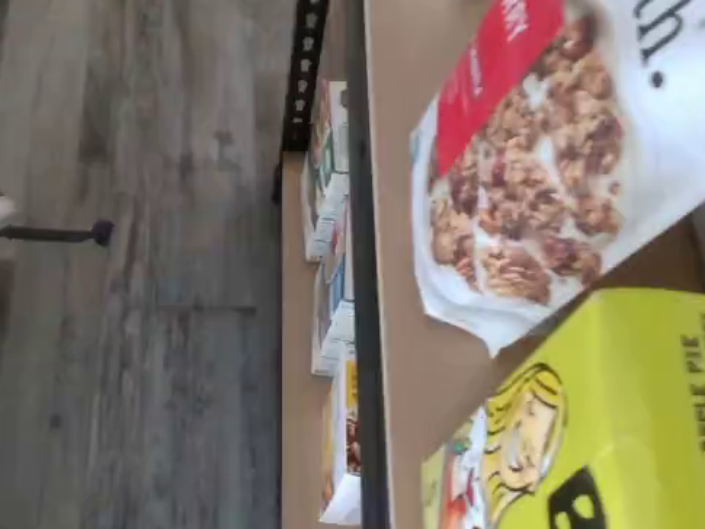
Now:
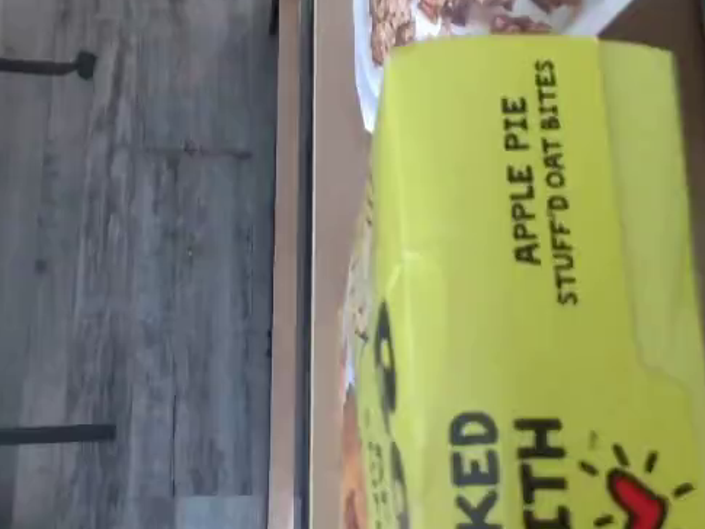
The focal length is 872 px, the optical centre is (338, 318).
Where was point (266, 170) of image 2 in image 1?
[271, 326]
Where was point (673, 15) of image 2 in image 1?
hidden
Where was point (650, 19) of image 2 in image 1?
hidden
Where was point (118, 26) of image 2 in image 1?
[132, 198]
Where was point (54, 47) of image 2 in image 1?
[73, 216]
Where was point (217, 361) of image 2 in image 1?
[226, 511]
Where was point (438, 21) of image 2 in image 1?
[496, 236]
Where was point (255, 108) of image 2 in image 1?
[259, 269]
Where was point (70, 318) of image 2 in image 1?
[83, 472]
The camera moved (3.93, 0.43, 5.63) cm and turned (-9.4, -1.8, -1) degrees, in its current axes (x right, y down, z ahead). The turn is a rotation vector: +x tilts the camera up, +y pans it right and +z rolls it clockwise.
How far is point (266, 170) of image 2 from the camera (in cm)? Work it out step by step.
Match in image 1: (271, 326)
Lens distortion: small
Without the rotation = (271, 326) rotated by (9.4, 1.8, 1) degrees = (299, 181)
Parallax in x = 299 - 266 = 33 px
Pixels from centre = 299 - 338 = -39 px
Depth = (focal length · move right - pixels from centre · move ahead) / parallax = (872 · 3.93 - (-39) · 5.63) / 33 = (3426.96 - (-219.57)) / 33 = 3646.53 / 33 = 110.5 cm
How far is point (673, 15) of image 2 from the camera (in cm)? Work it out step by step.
Match in image 1: hidden, so can't triangulate
Estimated depth ≈ 33.5 cm
